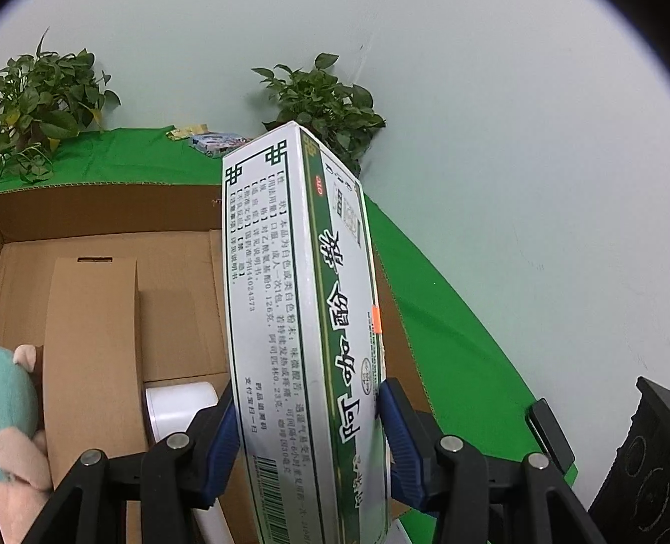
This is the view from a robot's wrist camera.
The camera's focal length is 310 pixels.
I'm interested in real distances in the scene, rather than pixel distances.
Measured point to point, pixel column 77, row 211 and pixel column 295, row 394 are 12 in apart.
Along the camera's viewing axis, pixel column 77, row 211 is 9 in out.
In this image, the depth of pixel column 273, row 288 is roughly 4 in.
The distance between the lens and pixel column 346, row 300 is 4 in.
